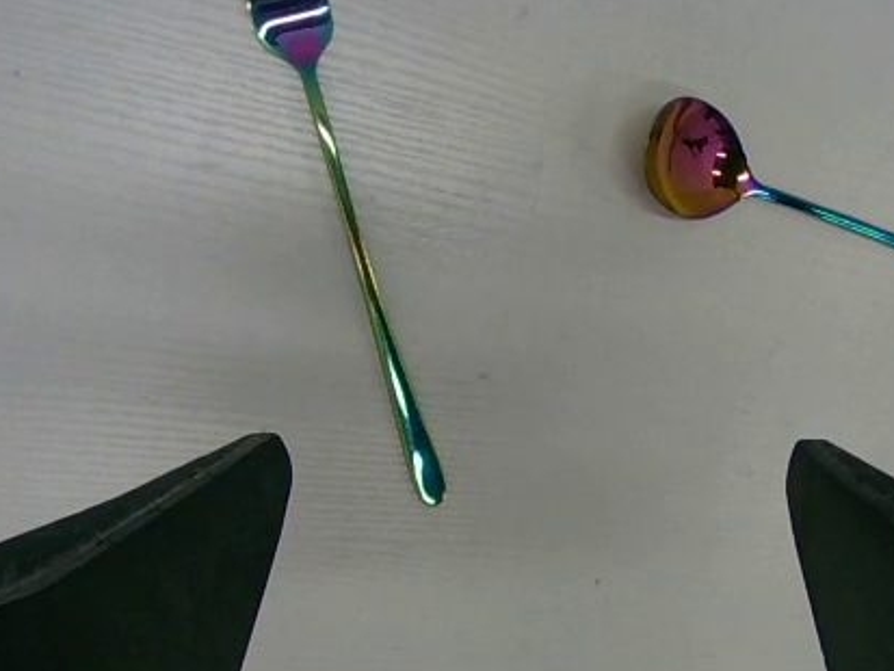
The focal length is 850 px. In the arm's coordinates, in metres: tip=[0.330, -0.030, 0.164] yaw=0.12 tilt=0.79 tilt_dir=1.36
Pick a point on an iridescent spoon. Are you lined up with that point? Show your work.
Iridescent spoon: pixel (695, 159)
Spot straight below the gripper: (418, 348)
Offset right in the image ~ 0.087 m
Offset up in the image ~ 0.063 m
Image right, in the arm's axes = (cos(yaw), sin(yaw)) = (cos(0.12), sin(0.12)) = (0.993, 0.120)
Image up, in the arm's axes = (-sin(yaw), cos(yaw)) = (-0.120, 0.993)
Move = offset right * image right + offset up * image up = 0.087 * (0.993, 0.120) + 0.063 * (-0.120, 0.993) = (0.079, 0.073) m
New position = tip + move = (0.330, -0.030) + (0.079, 0.073) = (0.409, 0.043) m
Distance to move = sqrt(0.079**2 + 0.073**2) = 0.108 m
Lined up (within 0.02 m)? 0.108 >= 0.02, so no
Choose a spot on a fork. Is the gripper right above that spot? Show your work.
Fork: pixel (291, 14)
Spot straight below the gripper: (418, 348)
Offset right in the image ~ -0.038 m
Offset up in the image ~ 0.104 m
Image right, in the arm's axes = (cos(yaw), sin(yaw)) = (cos(0.12), sin(0.12)) = (0.993, 0.120)
Image up, in the arm's axes = (-sin(yaw), cos(yaw)) = (-0.120, 0.993)
Move = offset right * image right + offset up * image up = -0.038 * (0.993, 0.120) + 0.104 * (-0.120, 0.993) = (-0.050, 0.099) m
New position = tip + move = (0.330, -0.030) + (-0.050, 0.099) = (0.280, 0.069) m
Distance to move = sqrt((-0.050)**2 + 0.099**2) = 0.111 m
Lined up (within 0.02 m)? 0.111 >= 0.02, so no
